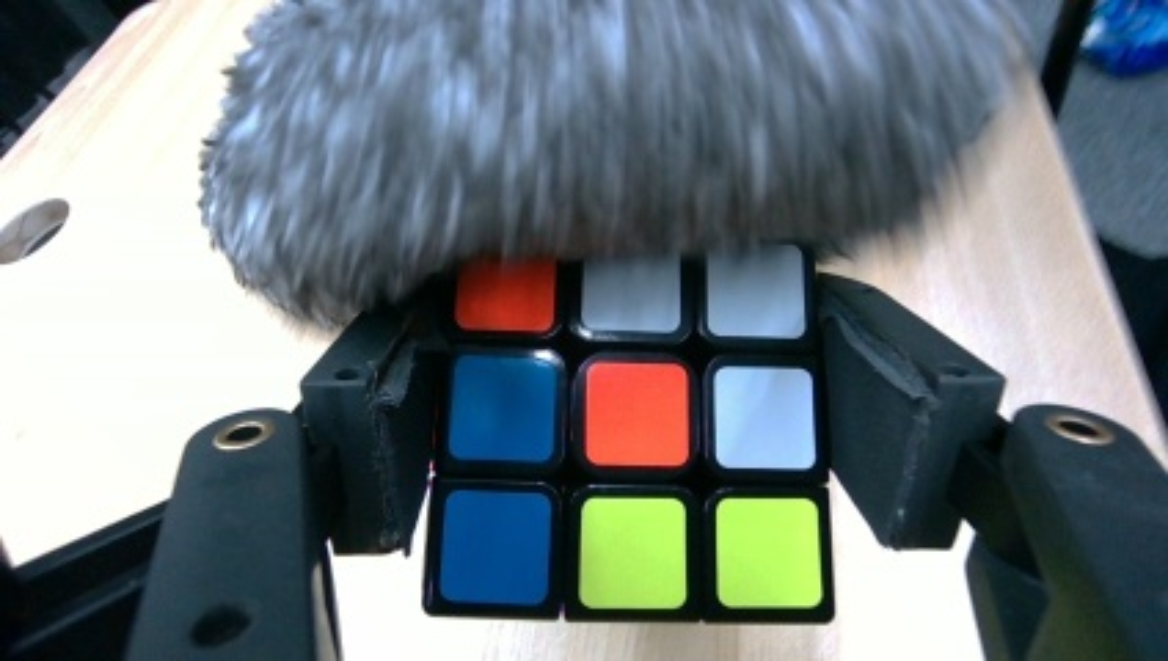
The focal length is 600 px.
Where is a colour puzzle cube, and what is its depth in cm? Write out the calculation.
Position in the image: (629, 491)
Edges: (439, 433), (825, 433)
Size in the image = 825 - 439 = 386 px
Actual size ~ 5.7 cm
Depth = focal length * actual size / size in the image = 600 * 5.7 / 386 = 8.9 cm
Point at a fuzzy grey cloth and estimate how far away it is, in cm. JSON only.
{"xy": [447, 130], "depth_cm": 8.3}
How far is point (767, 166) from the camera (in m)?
0.089
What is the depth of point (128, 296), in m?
0.295
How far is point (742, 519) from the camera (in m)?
0.085
